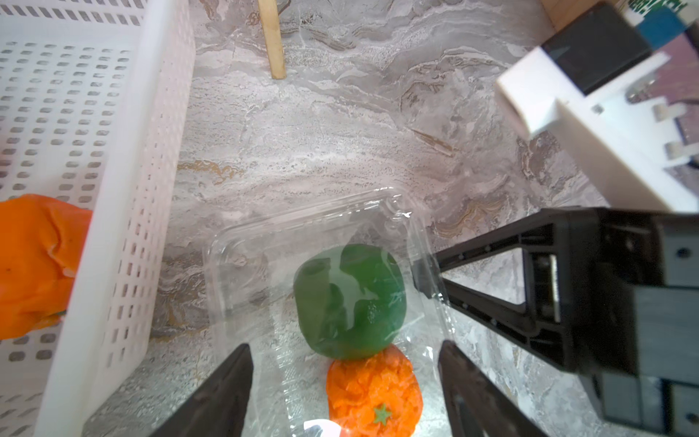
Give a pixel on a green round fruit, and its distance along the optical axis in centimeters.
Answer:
(349, 302), 13.8 centimeters

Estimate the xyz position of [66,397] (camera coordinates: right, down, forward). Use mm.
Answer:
(-96, 59, 84)

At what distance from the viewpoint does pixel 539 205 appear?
255 millimetres

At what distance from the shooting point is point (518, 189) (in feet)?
0.843

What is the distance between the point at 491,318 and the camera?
0.428 ft

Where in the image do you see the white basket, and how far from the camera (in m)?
(124, 227), 0.104 m

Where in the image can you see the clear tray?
(226,272)

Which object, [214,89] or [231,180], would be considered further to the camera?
[214,89]

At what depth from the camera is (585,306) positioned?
103mm

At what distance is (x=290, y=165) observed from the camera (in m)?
0.233

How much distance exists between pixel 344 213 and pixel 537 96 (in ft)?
0.503

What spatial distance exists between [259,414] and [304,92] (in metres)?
0.268

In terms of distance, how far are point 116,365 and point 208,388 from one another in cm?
10.5

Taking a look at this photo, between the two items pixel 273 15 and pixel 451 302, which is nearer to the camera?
pixel 451 302

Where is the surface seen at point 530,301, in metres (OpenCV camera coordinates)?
(0.089, 0.039, 0.118)

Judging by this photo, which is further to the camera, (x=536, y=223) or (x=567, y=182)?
(x=567, y=182)

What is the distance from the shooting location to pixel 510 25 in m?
0.328

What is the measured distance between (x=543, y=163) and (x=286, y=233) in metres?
0.283

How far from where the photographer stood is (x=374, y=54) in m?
0.284

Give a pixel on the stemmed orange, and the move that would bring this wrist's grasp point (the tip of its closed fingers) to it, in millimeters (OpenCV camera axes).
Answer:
[375, 389], offset (16, 40, 41)

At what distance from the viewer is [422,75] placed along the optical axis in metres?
0.285
